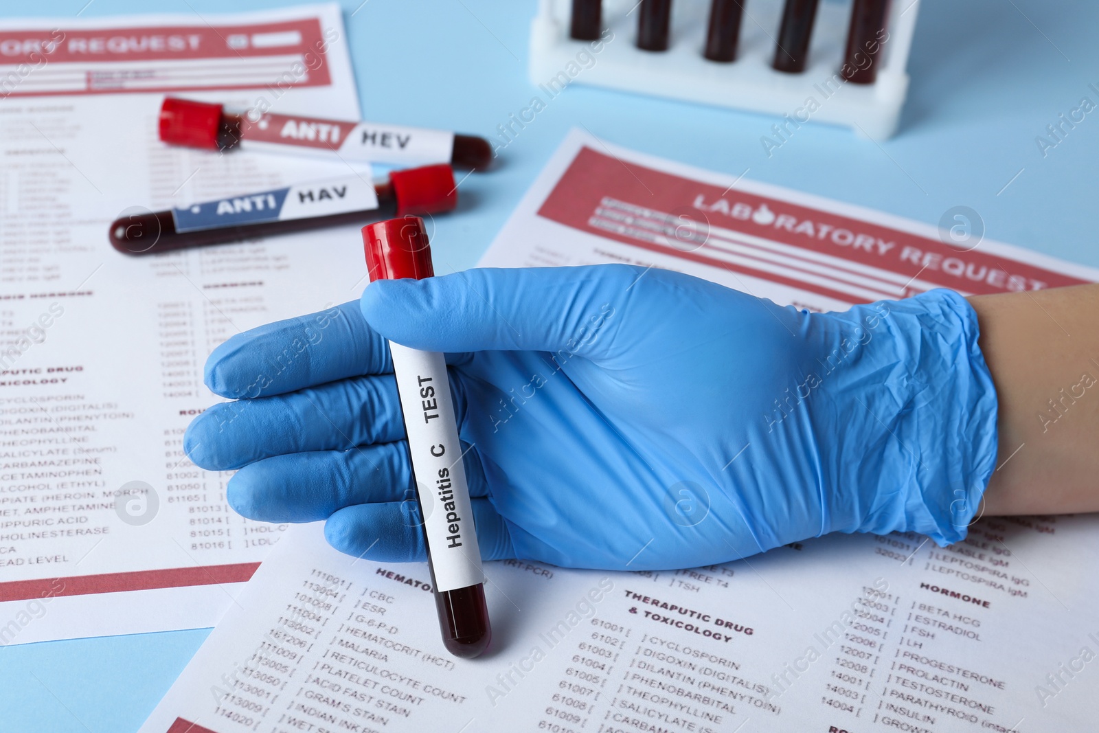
Input: I'd like to know the distance between the red tube cap at (x=397, y=249) and the blue nitrile glove at (x=613, y=419).
Output: about 7.5cm
Input: Across, is the red tube cap at (x=397, y=249) bigger than 4cm?
Output: no
Input: gripper aperture needed for the blue nitrile glove at (x=613, y=419)?
Output: about 7.9cm
